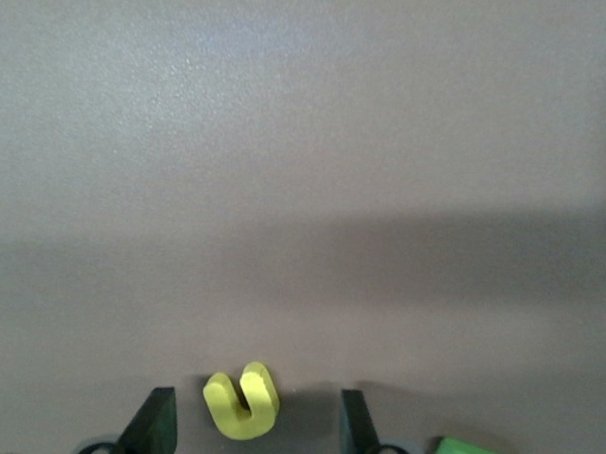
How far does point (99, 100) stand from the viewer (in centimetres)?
15.5

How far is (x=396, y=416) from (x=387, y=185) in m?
0.081

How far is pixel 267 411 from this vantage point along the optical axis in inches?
6.11

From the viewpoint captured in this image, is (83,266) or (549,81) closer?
(549,81)

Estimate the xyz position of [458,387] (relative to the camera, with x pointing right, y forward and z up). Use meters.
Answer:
(0.053, 0.156, -0.055)

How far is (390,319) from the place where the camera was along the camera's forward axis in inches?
6.11

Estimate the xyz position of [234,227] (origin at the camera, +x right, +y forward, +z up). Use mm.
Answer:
(-23, 156, 0)

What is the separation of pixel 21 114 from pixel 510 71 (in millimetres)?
162

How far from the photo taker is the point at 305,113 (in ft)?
0.490

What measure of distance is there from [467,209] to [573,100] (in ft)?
0.145

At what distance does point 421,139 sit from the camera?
0.147m

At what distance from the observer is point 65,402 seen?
6.74 inches

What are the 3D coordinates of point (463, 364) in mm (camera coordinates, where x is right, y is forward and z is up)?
(54, 155, -47)

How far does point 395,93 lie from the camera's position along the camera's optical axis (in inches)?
5.75

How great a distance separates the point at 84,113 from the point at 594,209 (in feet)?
0.556

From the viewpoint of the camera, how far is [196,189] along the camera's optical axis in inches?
6.13

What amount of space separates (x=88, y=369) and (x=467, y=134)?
15.8 centimetres

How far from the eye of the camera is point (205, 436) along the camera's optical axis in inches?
6.59

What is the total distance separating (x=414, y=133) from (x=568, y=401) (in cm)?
10.4
